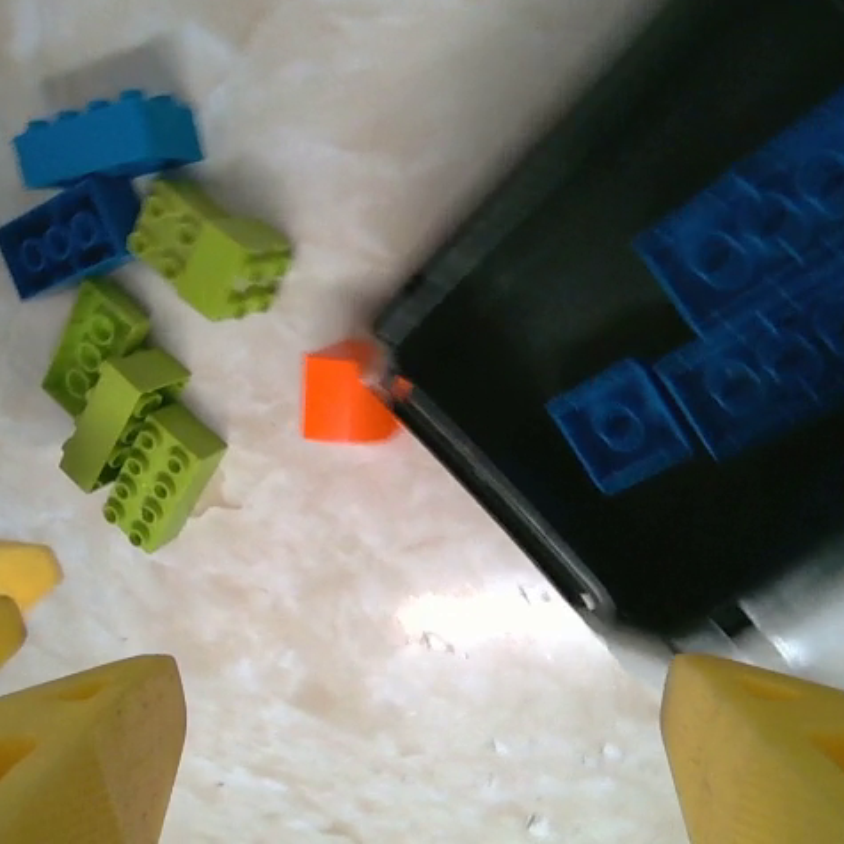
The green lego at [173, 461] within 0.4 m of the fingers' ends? yes
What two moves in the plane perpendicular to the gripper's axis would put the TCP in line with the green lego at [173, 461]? 0.104 m left / 0.070 m down
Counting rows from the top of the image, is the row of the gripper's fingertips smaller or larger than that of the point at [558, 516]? larger
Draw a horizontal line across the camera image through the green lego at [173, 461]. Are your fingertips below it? yes
